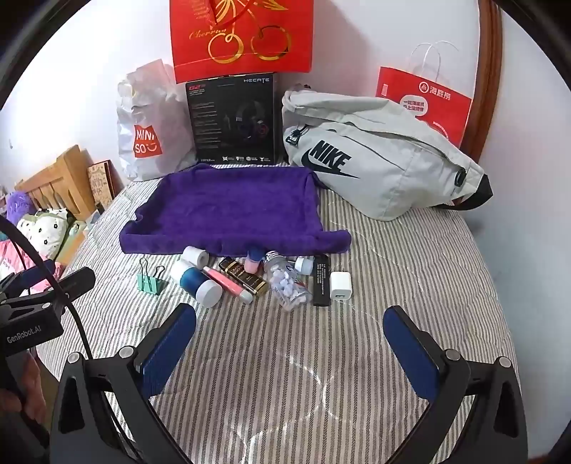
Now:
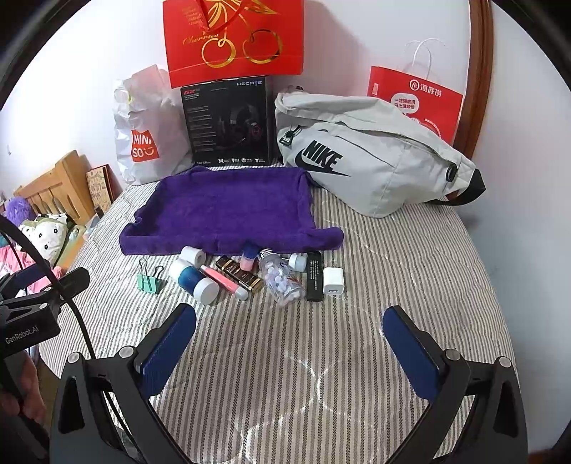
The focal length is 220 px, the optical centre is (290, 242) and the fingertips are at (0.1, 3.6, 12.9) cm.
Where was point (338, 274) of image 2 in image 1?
[345, 279]
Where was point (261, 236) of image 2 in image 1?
[266, 237]
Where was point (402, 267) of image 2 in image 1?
[409, 272]
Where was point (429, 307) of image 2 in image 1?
[436, 313]
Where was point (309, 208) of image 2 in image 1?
[316, 210]
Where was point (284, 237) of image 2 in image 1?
[290, 239]
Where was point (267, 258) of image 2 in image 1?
[272, 261]
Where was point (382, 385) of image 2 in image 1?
[388, 392]
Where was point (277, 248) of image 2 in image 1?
[282, 250]
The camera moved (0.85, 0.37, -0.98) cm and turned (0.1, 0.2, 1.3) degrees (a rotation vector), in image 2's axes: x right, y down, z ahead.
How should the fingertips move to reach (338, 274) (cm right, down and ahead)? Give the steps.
Same point in image 1: (345, 279)
Lens distortion: small
Without the rotation = (345, 279) rotated by (-0.1, -0.2, -1.3) degrees = (345, 278)
Shift in x = 345 - 338 = 7 px, too small to triangulate
Depth by eye ≈ 28.4 cm
Right of the camera = (x - centre x) × depth / focal length = (338 - 290) × 28.4 / 220 = 6.2 cm
Down from the camera = (y - centre y) × depth / focal length = (274 - 242) × 28.4 / 220 = 4.1 cm
From the fingertips = (right, down, depth) - fingertips = (6.2, 4.1, 28.4) - (0.1, 3.6, 12.9) = (6.1, 0.5, 15.5) cm
Would the fingertips close on that exact spot? no
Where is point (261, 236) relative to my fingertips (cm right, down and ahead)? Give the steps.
Same point in image 1: (266, 237)
Lens distortion: small
Without the rotation = (266, 237) rotated by (-0.1, -0.2, -1.3) degrees = (265, 238)
Shift in x = 265 - 261 = 4 px, too small to triangulate
Depth by eye ≈ 31.2 cm
Right of the camera = (x - centre x) × depth / focal length = (261 - 290) × 31.2 / 220 = -4.1 cm
Down from the camera = (y - centre y) × depth / focal length = (236 - 242) × 31.2 / 220 = -0.9 cm
From the fingertips = (right, down, depth) - fingertips = (-4.1, -0.9, 31.2) - (0.1, 3.6, 12.9) = (-4.2, -4.5, 18.3) cm
Would the fingertips close on that exact spot? no
